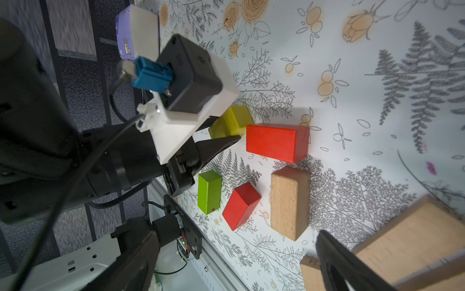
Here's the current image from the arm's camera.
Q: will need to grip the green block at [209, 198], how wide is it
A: Best guess: 39 mm.
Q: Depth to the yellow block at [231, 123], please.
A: It's roughly 201 mm from the lens.
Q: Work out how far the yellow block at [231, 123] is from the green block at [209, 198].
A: I'd say 133 mm.
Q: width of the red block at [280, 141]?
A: It's about 31 mm across.
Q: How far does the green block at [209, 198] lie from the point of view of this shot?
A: 270 mm from the camera.
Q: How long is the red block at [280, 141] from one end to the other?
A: About 62 mm.
